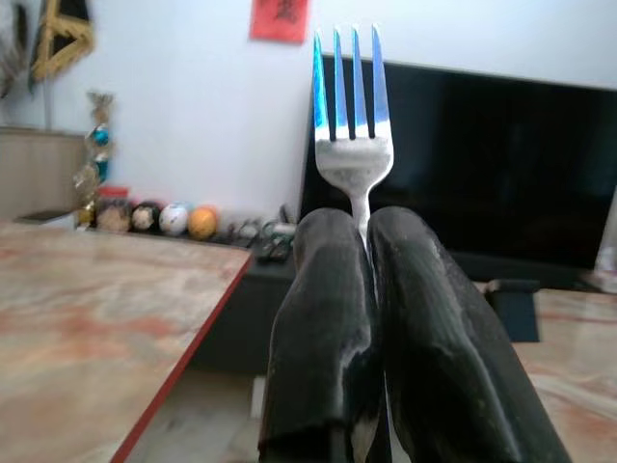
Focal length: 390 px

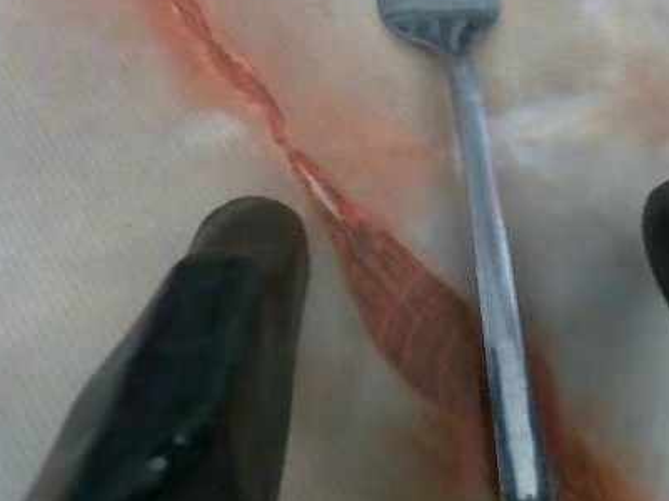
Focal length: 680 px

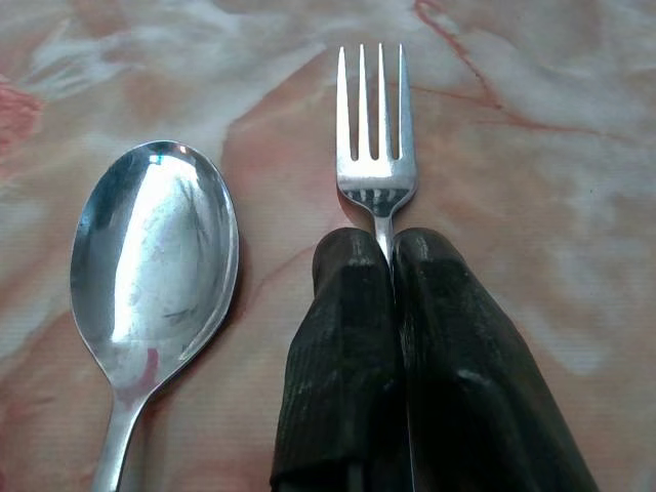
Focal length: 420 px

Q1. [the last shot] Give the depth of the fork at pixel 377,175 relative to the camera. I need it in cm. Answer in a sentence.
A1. Its depth is about 12.6 centimetres.

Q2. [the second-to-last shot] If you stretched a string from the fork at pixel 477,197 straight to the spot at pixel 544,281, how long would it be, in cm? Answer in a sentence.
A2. It comes to 1.8 centimetres.

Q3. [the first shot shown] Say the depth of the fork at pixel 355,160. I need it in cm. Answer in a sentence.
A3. The camera is 11.8 centimetres from the fork at pixel 355,160.

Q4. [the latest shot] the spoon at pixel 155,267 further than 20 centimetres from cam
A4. no

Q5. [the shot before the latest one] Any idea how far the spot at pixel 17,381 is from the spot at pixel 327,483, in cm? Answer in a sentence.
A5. My estimate is 4.7 centimetres.

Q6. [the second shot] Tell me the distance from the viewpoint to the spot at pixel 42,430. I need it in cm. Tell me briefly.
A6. Somewhere near 10.0 centimetres.

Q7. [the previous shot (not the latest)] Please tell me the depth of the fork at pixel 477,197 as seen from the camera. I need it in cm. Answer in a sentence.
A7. It's 10.9 centimetres away.

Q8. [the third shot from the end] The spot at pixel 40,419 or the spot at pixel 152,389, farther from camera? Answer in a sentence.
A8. It would be the spot at pixel 152,389.

